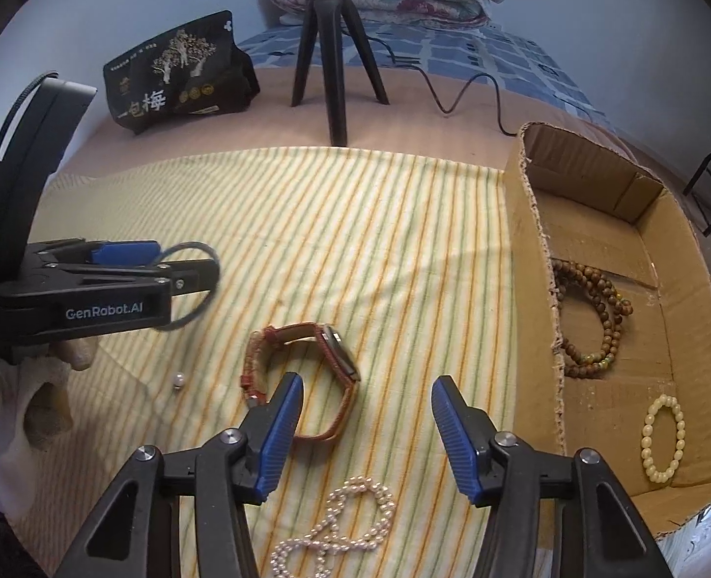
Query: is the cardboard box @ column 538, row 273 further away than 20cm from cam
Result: no
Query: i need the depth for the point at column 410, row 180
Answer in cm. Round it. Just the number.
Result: 23
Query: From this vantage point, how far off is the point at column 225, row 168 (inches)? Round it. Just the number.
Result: 10
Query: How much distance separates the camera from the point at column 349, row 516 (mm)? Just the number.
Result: 116
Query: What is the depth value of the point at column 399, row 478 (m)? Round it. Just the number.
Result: 0.12
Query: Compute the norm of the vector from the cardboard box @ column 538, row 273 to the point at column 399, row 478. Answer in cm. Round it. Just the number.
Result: 12
